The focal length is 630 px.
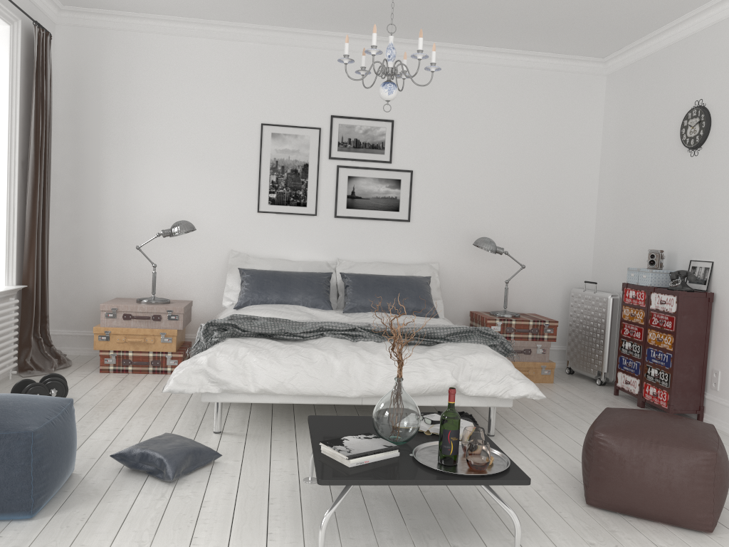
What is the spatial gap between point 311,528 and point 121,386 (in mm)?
2618

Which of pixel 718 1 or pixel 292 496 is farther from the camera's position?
pixel 718 1

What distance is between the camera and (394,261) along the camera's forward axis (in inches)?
237

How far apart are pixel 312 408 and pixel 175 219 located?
2397mm

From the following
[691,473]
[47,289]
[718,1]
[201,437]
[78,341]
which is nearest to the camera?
[691,473]

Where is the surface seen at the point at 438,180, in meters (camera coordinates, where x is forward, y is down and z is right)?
(6.02, -0.89, 0.70)

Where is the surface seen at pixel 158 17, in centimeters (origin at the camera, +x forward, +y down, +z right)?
(551, -223, -180)

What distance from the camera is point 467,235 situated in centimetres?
609

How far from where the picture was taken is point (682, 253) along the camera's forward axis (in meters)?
4.89

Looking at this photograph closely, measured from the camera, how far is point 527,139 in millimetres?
6108

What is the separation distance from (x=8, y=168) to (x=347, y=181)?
2.77 m

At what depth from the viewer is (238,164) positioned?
5764mm

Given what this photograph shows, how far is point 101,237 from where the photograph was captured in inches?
222

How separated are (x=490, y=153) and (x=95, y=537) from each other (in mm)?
4804

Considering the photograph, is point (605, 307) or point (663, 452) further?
point (605, 307)

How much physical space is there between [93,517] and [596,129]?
5.51 meters

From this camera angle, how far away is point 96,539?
7.85ft

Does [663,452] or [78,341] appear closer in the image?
[663,452]

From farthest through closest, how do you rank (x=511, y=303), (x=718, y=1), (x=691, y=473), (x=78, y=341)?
(x=511, y=303) → (x=78, y=341) → (x=718, y=1) → (x=691, y=473)

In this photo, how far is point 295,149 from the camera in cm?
581

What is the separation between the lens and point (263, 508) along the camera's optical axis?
2.74 m

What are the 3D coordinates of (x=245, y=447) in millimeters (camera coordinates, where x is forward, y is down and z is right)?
(3492, 963, -660)

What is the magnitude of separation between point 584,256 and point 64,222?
4900mm
